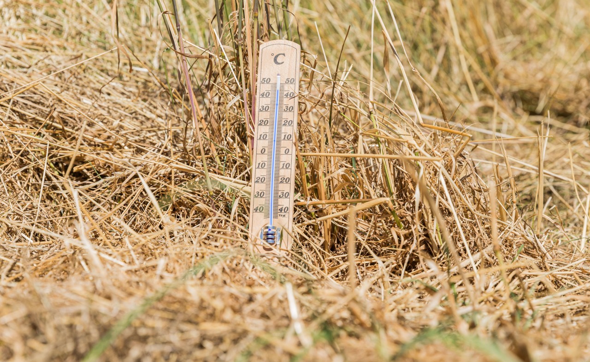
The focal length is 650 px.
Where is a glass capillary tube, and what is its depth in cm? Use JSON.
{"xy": [274, 149], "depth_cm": 60.5}
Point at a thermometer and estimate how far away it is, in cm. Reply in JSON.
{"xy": [274, 146], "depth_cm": 60.5}
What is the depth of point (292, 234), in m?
0.60
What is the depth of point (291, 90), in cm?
60.6
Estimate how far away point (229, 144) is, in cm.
66.0
